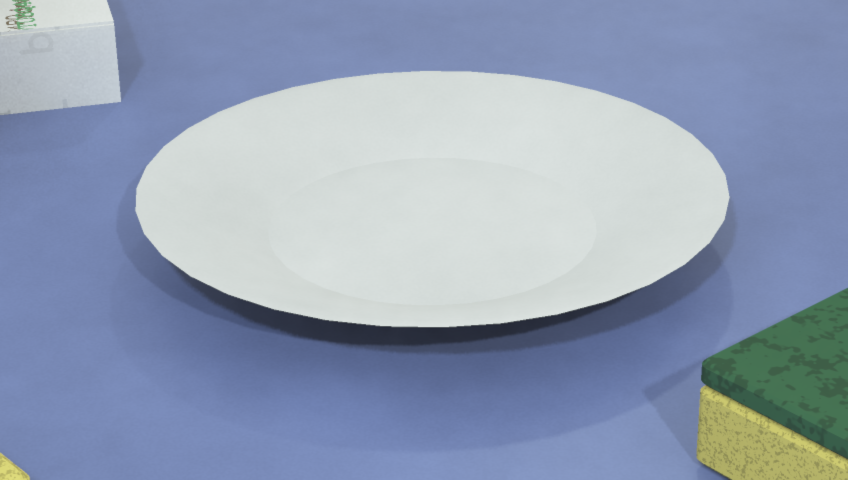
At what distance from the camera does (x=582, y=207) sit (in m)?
0.547

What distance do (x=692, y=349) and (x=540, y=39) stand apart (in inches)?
8.58

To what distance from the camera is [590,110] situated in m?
0.580

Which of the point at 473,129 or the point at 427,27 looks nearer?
the point at 473,129

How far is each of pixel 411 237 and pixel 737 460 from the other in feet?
0.454

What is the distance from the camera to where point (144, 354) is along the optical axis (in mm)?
485

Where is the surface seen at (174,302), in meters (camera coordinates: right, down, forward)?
(-0.066, 0.017, 0.509)

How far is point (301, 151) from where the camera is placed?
572mm

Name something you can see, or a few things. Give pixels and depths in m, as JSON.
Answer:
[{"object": "plate", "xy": [432, 199], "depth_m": 0.553}]

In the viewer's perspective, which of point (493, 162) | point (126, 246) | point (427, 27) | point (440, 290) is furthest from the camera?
point (427, 27)

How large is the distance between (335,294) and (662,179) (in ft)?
0.344

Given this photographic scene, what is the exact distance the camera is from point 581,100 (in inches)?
23.03

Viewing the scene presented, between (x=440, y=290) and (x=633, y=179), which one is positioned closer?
(x=440, y=290)

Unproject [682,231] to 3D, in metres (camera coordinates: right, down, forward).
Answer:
(0.068, -0.002, 0.508)

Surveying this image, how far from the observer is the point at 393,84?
598mm

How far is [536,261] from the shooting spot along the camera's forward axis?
0.518m

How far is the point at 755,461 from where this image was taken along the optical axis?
1.380 ft

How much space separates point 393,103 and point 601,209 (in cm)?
8.4
